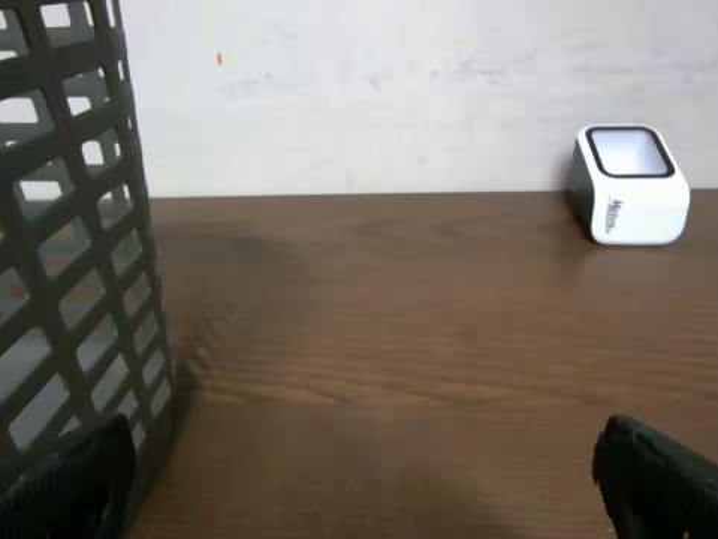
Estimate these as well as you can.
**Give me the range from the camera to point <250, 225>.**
The depth is 54.9 cm.

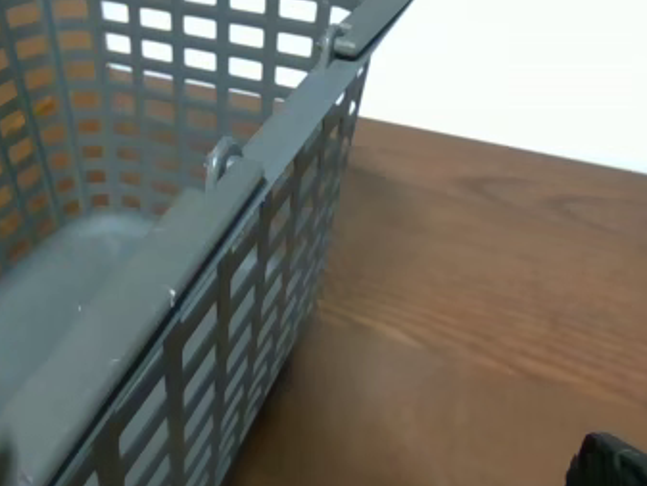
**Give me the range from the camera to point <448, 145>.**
The depth is 73.0 cm.

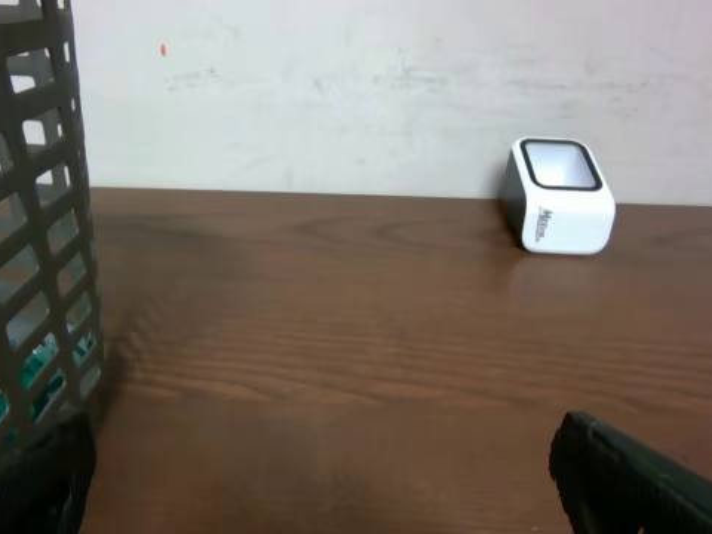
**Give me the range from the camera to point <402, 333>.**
The depth is 38.2 cm.

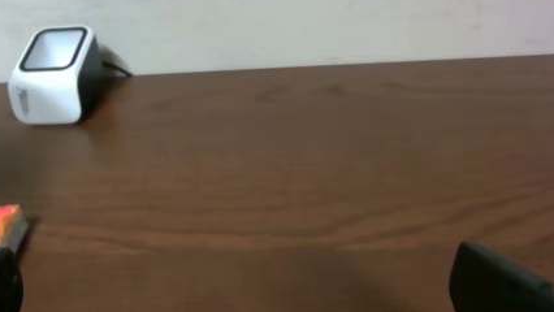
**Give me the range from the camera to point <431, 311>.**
The depth is 27.5 cm.

